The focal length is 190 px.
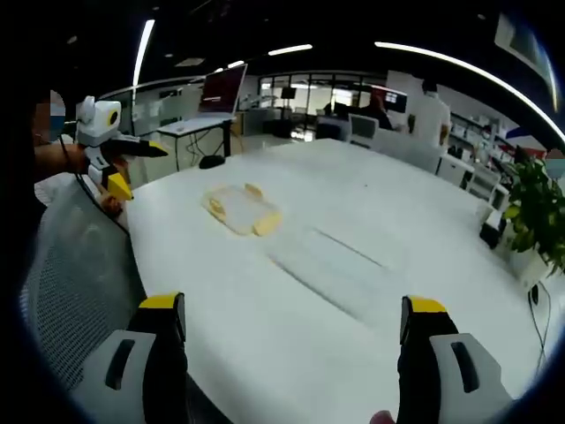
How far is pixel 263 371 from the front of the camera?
0.461 ft

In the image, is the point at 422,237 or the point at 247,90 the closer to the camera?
the point at 422,237

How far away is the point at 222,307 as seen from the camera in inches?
7.88

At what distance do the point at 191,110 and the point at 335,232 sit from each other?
19.926 feet

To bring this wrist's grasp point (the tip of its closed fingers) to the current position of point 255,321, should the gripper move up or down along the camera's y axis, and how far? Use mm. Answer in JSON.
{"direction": "down", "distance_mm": 70}

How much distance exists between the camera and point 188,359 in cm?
13.6

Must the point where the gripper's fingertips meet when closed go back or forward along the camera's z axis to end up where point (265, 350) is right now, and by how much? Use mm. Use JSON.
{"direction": "forward", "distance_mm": 34}

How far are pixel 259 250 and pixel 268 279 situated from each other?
0.195 ft

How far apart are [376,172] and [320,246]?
49.7 centimetres

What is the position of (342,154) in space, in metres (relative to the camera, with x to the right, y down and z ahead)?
(0.254, -0.292, 0.845)

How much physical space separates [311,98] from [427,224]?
5.630 meters

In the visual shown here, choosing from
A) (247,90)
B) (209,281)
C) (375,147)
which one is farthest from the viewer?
(247,90)

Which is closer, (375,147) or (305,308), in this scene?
(305,308)

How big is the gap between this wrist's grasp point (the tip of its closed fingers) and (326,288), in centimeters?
12.3

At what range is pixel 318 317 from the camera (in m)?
0.200

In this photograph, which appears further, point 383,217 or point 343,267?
point 383,217

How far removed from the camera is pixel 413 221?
1.280 feet

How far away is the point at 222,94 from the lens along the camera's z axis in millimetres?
661

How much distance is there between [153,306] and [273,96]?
19.432 feet

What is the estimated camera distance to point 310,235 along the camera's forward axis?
0.328 m

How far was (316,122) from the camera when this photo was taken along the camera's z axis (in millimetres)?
4608

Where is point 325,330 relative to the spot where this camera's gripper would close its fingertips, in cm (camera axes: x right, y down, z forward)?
(3.0, 7.9, 5.7)

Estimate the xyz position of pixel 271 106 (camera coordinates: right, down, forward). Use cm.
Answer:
(-55.6, -322.2, 489.8)

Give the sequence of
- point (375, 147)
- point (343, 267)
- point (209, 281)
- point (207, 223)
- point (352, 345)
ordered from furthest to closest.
1. point (375, 147)
2. point (207, 223)
3. point (343, 267)
4. point (209, 281)
5. point (352, 345)

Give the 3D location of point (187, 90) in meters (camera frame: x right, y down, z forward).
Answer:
(-3.109, -3.765, 4.117)

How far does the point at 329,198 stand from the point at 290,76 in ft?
19.681

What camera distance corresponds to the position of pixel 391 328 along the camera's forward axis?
18.0cm
